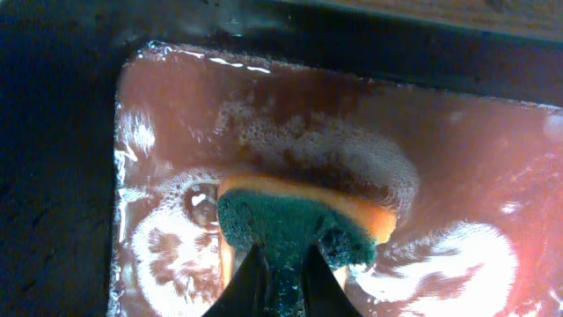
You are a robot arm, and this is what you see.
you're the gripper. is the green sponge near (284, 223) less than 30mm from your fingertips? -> Yes.
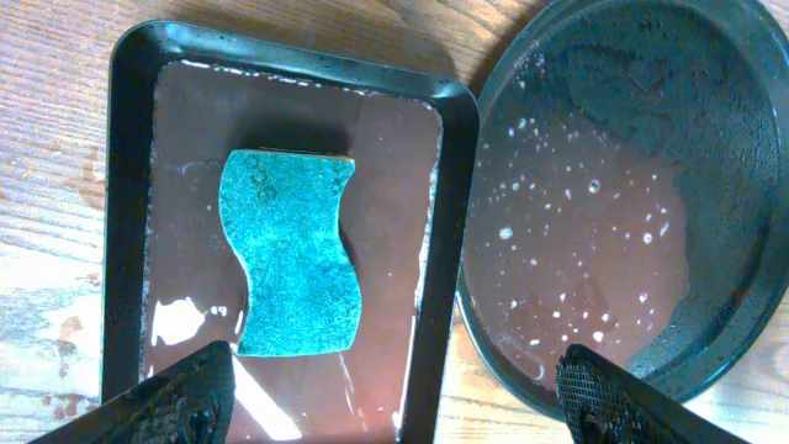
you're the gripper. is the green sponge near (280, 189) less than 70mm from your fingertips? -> No.
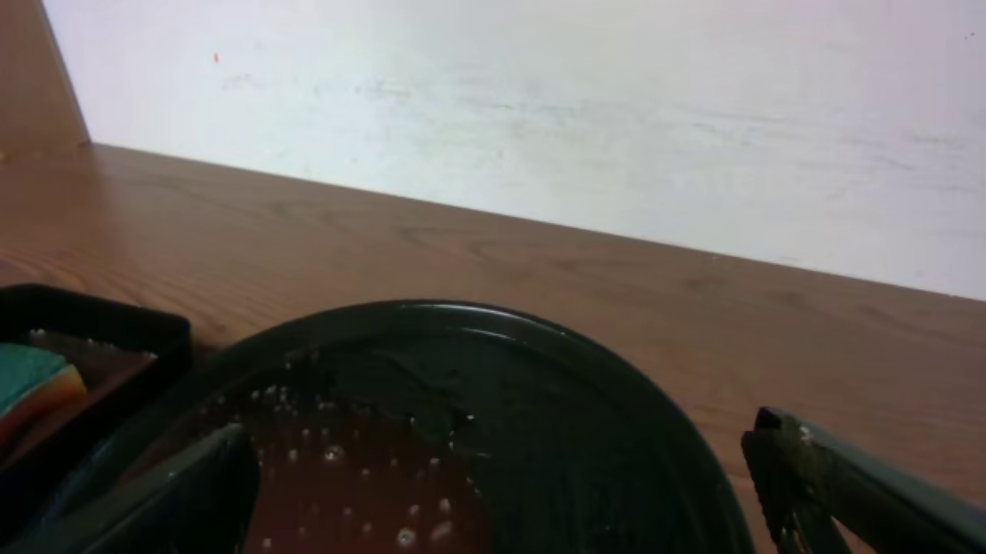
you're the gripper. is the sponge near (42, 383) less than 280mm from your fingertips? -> No.
